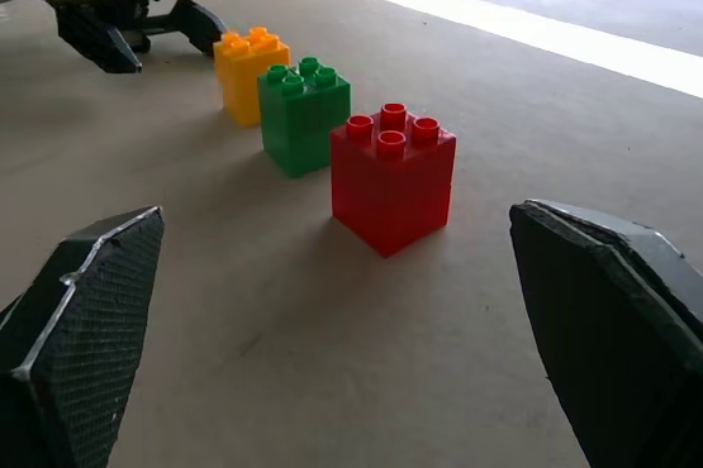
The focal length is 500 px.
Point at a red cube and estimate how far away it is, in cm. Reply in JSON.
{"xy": [393, 157], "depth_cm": 15.5}
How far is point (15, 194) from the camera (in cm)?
21.7
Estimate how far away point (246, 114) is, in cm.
25.7
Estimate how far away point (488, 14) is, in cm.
38.5
